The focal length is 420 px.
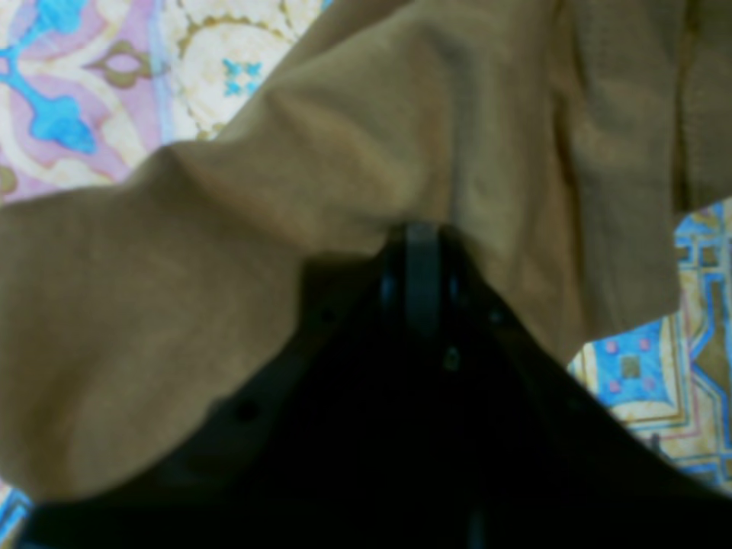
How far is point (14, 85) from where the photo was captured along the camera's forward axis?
125mm

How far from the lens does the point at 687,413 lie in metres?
0.134

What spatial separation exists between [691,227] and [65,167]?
201mm

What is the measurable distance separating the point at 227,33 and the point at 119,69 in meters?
0.032

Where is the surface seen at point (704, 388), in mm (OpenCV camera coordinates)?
(124, 42, 134)

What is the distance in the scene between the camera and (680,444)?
133mm

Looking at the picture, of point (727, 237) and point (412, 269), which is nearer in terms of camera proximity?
point (412, 269)

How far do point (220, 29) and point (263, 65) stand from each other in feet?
0.050

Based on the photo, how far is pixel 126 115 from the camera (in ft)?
0.420

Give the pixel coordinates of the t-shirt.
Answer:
[354,152]

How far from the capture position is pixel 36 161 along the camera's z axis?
125 mm

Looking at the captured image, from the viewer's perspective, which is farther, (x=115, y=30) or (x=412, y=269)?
(x=115, y=30)

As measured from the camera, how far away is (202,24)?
0.130m

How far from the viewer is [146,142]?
0.129 metres

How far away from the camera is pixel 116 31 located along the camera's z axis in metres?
0.127

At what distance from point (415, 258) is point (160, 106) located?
8.9 cm

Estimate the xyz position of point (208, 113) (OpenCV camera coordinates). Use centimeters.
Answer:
(-4.6, -4.8, 13.1)
